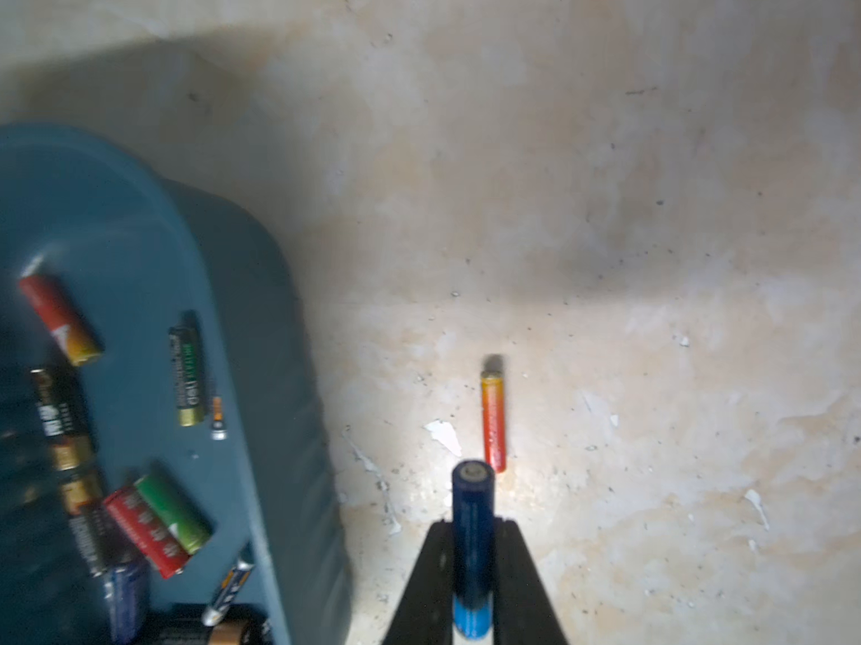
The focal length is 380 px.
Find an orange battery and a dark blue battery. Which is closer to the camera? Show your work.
Orange battery: at (494, 420), depth ≈ 16.3 cm
Dark blue battery: at (472, 506), depth ≈ 7.9 cm
Comparison: 7.9 < 16.3
Closer: dark blue battery
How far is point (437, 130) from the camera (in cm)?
15.8
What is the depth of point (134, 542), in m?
0.180
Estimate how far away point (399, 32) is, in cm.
15.3
